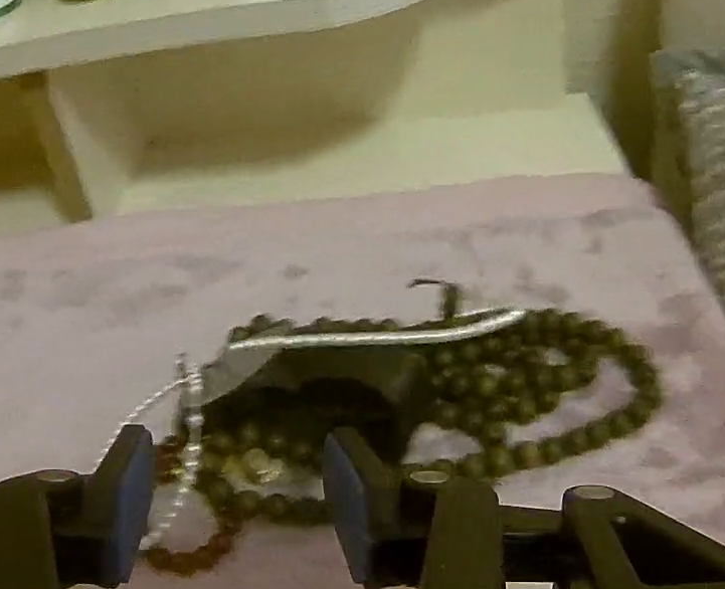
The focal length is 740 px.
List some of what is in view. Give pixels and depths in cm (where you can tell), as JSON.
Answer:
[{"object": "pale shelf", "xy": [237, 1], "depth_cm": 24.5}, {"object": "white bead strand", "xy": [196, 427]}]

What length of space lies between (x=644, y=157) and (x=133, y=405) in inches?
12.33

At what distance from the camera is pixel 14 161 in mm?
373

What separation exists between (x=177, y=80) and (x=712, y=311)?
26.6 cm

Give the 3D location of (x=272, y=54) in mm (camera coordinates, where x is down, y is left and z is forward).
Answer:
(-116, 42, 347)

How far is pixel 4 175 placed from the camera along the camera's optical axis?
1.200 feet

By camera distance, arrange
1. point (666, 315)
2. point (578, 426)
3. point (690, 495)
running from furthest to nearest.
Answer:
1. point (666, 315)
2. point (578, 426)
3. point (690, 495)

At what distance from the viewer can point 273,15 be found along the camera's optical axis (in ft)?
0.799

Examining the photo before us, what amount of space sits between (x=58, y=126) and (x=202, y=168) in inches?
3.45

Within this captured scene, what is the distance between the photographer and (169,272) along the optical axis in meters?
0.279

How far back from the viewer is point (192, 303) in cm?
26.6

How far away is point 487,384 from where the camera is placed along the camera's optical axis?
21.2 centimetres

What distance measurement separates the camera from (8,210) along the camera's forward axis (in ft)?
1.113

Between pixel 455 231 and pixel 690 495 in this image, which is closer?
pixel 690 495

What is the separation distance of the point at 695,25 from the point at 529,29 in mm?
83

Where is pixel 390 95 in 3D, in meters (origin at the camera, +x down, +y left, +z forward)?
(-0.098, -0.016, 0.361)

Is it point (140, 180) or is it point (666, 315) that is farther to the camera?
point (140, 180)

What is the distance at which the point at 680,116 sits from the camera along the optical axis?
286 millimetres
